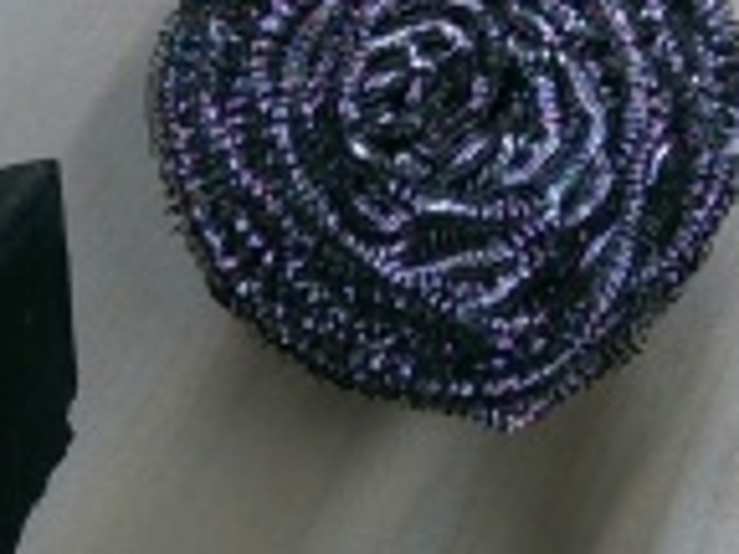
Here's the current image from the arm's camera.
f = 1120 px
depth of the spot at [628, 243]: 10.0 cm
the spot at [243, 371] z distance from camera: 13.9 cm
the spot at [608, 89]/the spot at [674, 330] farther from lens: the spot at [674, 330]
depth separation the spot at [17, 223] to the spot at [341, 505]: 5.1 cm
